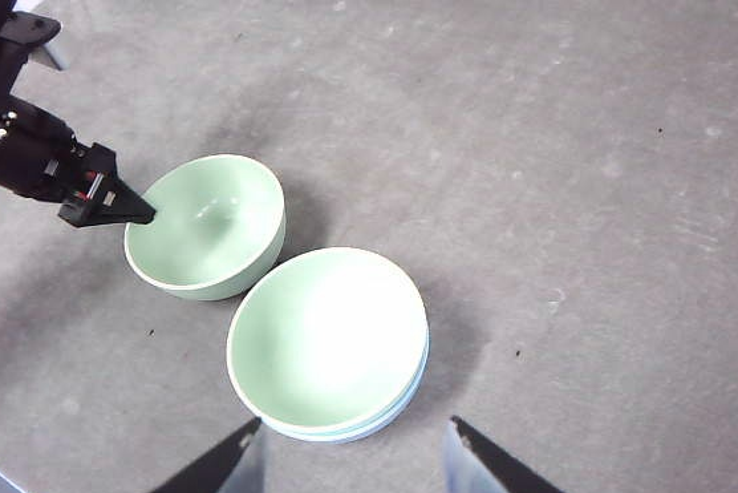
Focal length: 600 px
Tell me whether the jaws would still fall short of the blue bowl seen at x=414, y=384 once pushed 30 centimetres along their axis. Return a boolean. false
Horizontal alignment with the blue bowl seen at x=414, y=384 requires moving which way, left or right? right
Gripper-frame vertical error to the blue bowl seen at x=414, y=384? down by 10.6 centimetres
